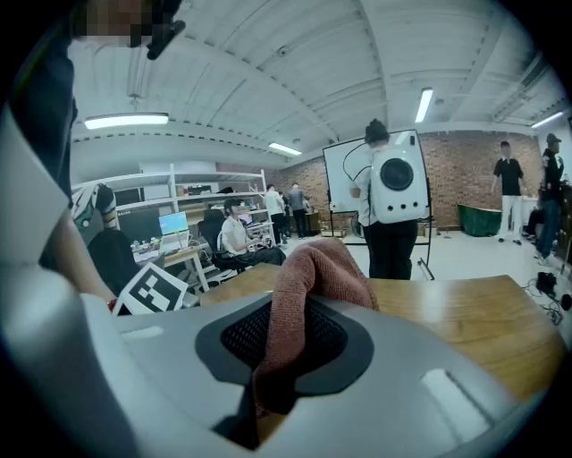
**Question:** Does the camera see the spot at pixel (x=196, y=275) at a greater distance than the reddish-brown cloth @ (x=307, y=286)? Reply YES or NO.
**Answer:** YES

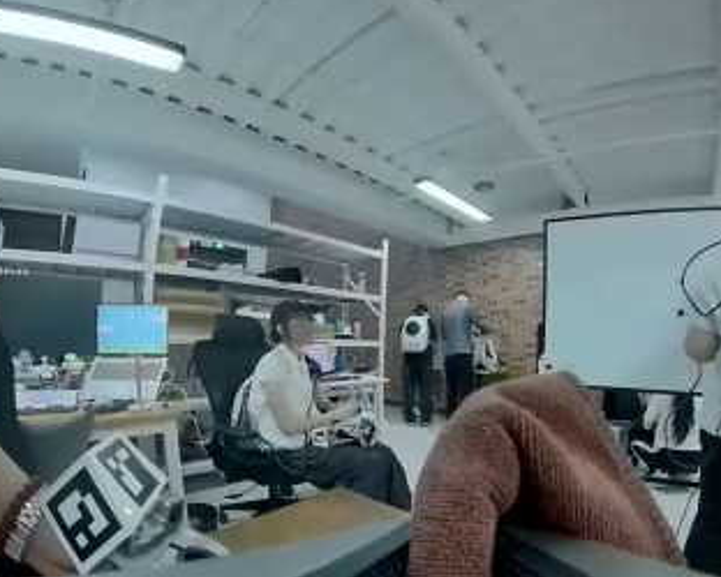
**Question:** Does the camera see the rust-brown cloth @ (x=502, y=481) at a greater distance than the spot at pixel (x=239, y=372)? Reply YES or NO.
**Answer:** NO

